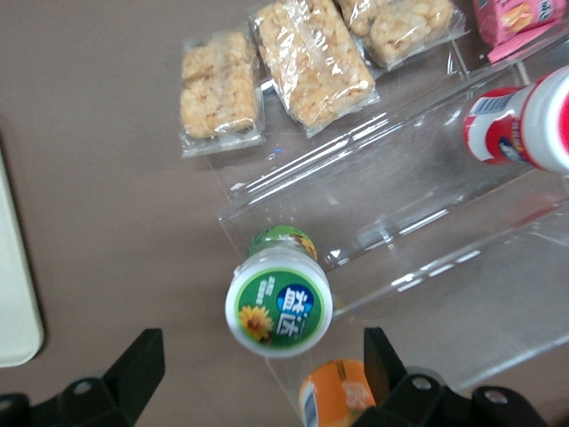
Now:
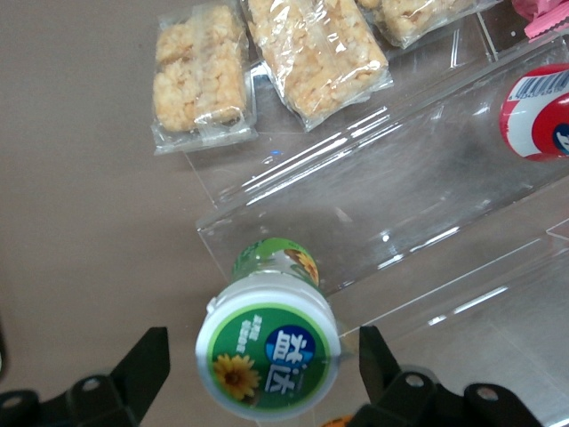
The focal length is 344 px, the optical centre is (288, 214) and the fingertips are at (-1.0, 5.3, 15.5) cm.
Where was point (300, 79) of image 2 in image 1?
[302, 95]
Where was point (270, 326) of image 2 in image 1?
[281, 285]
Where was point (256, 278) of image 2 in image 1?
[269, 252]
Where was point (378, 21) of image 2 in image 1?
[367, 46]
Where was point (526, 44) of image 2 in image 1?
[490, 67]
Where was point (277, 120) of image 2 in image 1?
[283, 128]
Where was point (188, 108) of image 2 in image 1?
[210, 119]
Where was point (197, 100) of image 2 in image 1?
[218, 112]
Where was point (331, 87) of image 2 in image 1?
[328, 102]
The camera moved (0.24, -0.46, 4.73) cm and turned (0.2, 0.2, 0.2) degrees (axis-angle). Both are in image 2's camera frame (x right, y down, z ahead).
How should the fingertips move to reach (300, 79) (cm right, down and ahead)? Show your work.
Same point in image 1: (302, 95)
Lens distortion: small
Without the rotation = (302, 95) rotated by (-0.2, -0.2, -0.2) degrees = (300, 96)
Parallax in y = 96 - 79 = 17 px
Pixels from centre = 96 - 214 = -118 px
Depth = (focal length * move down - pixels from centre * move ahead) / parallax = (344 * (-0.46) - (-118) * 4.73) / 17 = (-158.24 - (-558.14)) / 17 = 399.9 / 17 = 23.5 cm
Right of the camera = (x - centre x) * depth / focal length = (300 - 288) * 23.5 / 344 = 0.8 cm
Down from the camera = (y - centre y) * depth / focal length = (79 - 214) * 23.5 / 344 = -9.2 cm
Offset = (right, down, depth) - fingertips = (0.8, -9.2, 23.5) - (-1.0, 5.3, 15.5) = (1.8, -14.5, 8.0) cm
Would the fingertips close on that exact spot? no
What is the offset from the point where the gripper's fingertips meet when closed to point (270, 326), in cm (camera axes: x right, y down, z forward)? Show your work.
Same point in image 1: (281, 285)
Lens distortion: small
Without the rotation = (281, 285) rotated by (-0.2, -0.2, -0.2) degrees = (280, 286)
Parallax in y = 286 - 326 = -40 px
Pixels from centre = 286 - 214 = 72 px
Depth = (focal length * move down - pixels from centre * move ahead) / parallax = (344 * (-0.46) - 72 * 4.73) / (-40) = (-158.24 - 340.56) / (-40) = -498.8 / (-40) = 12.5 cm
Right of the camera = (x - centre x) * depth / focal length = (270 - 288) * 12.5 / 344 = -0.7 cm
Down from the camera = (y - centre y) * depth / focal length = (326 - 214) * 12.5 / 344 = 4.1 cm
Offset = (right, down, depth) - fingertips = (-0.7, 4.1, 12.5) - (-1.0, 5.3, 15.5) = (0.3, -1.2, -3.0) cm
Would the fingertips close on that exact spot? maybe
